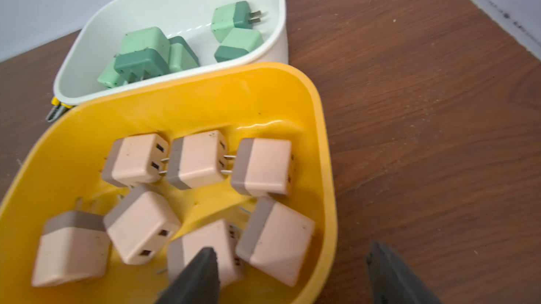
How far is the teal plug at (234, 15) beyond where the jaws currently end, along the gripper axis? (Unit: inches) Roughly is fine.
11
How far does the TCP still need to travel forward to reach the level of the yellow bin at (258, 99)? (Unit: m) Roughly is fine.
0.14
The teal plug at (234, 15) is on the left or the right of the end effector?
left
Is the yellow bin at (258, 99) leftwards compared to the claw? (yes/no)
yes
